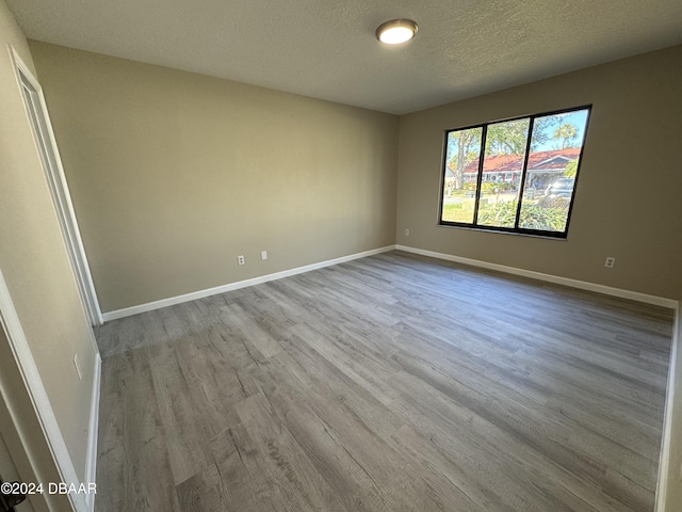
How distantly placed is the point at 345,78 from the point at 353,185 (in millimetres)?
1725

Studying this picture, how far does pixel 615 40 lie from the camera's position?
7.79 feet

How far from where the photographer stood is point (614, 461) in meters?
1.30

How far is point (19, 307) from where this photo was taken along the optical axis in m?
0.94

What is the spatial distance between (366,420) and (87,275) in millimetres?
2862

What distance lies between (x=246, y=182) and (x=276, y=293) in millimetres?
1475

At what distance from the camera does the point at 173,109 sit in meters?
2.81

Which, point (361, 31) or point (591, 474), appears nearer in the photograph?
point (591, 474)

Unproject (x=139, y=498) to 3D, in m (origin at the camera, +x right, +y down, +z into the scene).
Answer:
(-0.88, 1.06, 1.17)

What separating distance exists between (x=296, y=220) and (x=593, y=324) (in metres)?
3.60

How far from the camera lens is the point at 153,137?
2.75 meters

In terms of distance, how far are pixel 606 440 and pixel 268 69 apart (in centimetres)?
395

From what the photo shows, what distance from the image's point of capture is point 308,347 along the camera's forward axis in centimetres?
225

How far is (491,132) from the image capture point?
3.96 meters

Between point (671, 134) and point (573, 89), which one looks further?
point (573, 89)

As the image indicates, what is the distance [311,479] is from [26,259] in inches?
61.6

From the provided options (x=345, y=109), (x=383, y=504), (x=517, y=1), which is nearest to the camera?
(x=383, y=504)

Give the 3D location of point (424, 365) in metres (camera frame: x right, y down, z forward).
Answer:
(0.63, 0.82, 2.00)

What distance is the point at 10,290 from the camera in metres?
0.90

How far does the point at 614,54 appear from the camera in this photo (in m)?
2.68

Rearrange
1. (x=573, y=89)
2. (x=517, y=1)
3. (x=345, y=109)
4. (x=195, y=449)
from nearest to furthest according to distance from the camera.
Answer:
(x=195, y=449)
(x=517, y=1)
(x=573, y=89)
(x=345, y=109)

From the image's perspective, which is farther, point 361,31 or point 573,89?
point 573,89

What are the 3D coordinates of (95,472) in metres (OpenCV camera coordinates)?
(-1.17, 1.03, 1.27)
